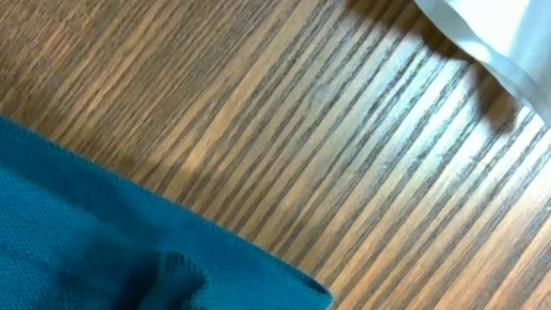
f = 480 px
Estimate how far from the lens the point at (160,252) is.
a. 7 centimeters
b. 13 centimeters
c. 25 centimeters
b
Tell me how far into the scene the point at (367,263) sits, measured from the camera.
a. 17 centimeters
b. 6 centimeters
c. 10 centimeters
a
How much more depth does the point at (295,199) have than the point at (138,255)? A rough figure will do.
2 centimeters
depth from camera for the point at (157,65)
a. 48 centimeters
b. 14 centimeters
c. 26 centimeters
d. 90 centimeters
b
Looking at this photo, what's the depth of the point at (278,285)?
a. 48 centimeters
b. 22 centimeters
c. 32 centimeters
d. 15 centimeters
d
